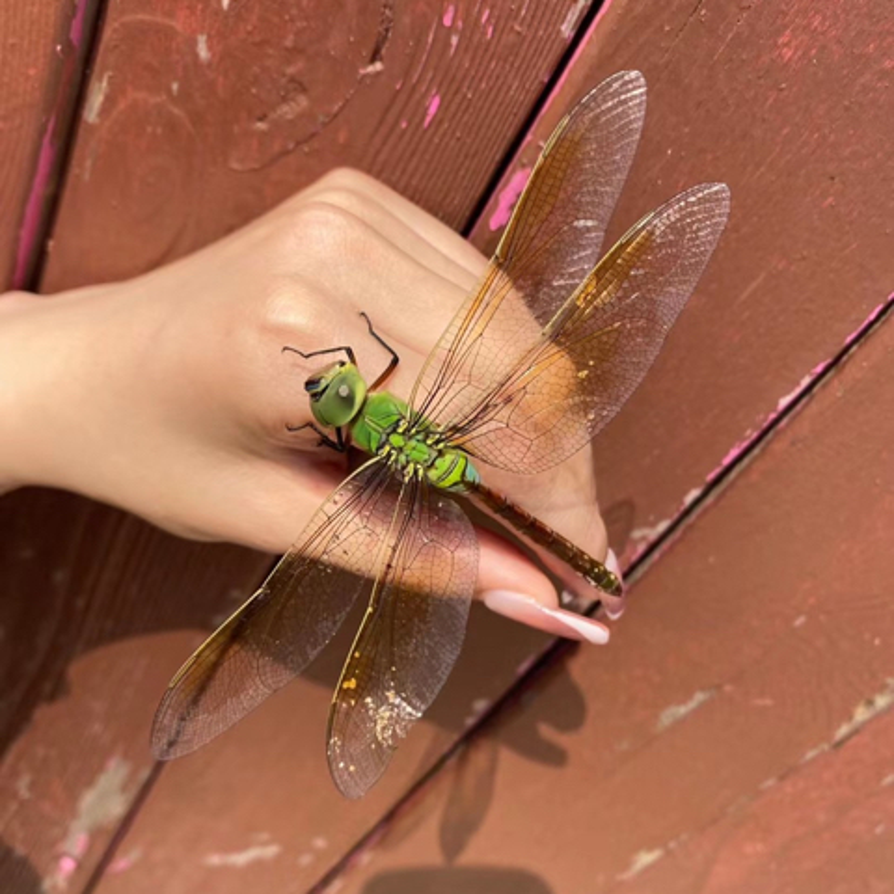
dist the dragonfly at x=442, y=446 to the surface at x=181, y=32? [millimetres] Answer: 66 millimetres
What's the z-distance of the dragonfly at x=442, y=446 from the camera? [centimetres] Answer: 16.8 centimetres
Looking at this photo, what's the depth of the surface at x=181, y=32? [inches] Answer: 6.2 inches
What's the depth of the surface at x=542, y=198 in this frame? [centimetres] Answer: 15.4 centimetres
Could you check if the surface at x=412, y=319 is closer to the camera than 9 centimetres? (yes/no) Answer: no
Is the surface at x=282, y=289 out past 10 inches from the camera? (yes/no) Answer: no
